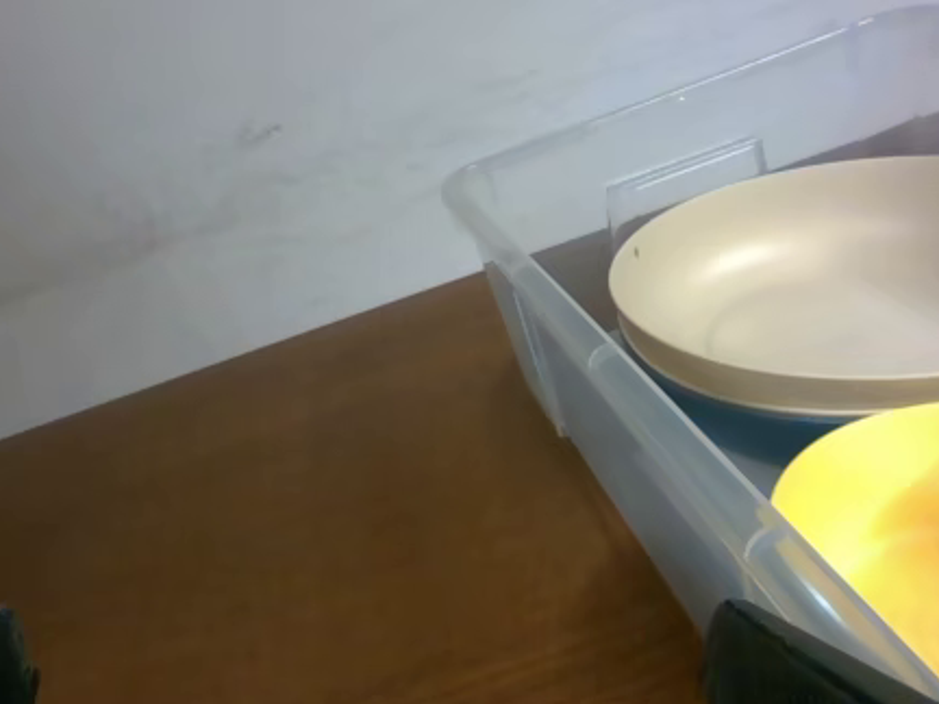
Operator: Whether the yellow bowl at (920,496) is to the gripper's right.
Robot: yes
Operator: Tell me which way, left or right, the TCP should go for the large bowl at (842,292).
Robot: right
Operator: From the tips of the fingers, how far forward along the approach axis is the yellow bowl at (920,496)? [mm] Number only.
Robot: 128
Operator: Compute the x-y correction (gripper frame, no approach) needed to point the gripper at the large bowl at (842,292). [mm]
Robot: right by 247, then down by 42
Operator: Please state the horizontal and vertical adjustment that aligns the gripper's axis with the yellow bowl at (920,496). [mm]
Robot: right by 187, then down by 64
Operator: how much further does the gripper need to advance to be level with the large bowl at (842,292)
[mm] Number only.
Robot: 285
